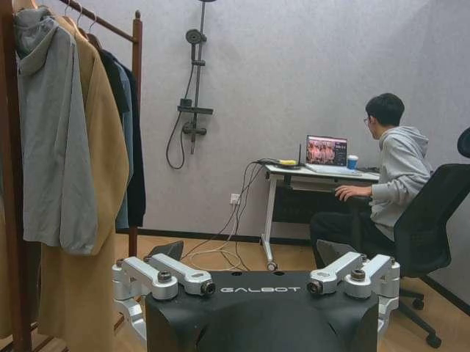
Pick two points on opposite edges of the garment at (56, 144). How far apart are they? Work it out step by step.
Physical size ≈ 63.0 cm
Edges: (51, 18), (61, 246)
Size in the image = √((61 - 51)² + (246 - 18)²) = 228 px
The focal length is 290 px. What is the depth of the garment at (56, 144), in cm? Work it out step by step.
Depth = focal length × physical size / size in the image = 290 × 63.0 / 228 = 80.1 cm
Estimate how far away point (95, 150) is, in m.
0.85
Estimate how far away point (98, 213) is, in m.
0.86
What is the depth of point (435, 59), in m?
2.18
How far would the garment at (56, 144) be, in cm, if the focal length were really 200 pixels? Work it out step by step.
Depth = focal length × physical size / size in the image = 200 × 63.0 / 228 = 55.3 cm
